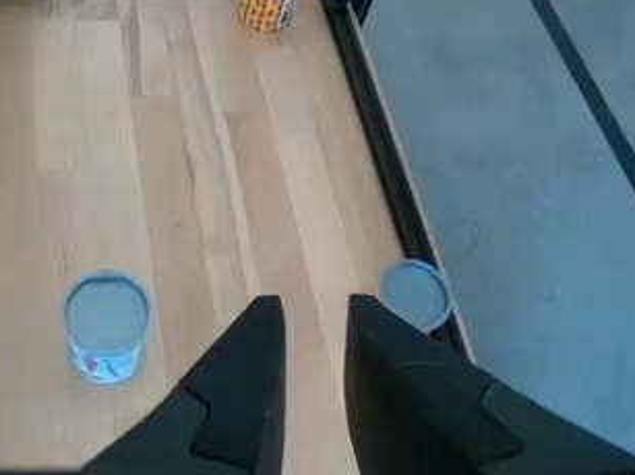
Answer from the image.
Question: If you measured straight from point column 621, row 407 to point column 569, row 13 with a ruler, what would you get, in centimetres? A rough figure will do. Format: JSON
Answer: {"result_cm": 135}

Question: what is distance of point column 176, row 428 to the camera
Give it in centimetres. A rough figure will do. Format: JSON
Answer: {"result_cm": 6}

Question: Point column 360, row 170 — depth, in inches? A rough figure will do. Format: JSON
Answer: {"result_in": 28}

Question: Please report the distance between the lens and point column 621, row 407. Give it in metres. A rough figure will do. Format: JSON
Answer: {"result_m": 1.67}

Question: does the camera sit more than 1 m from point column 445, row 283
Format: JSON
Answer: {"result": false}

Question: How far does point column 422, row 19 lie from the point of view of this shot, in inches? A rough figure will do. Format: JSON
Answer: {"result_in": 84}

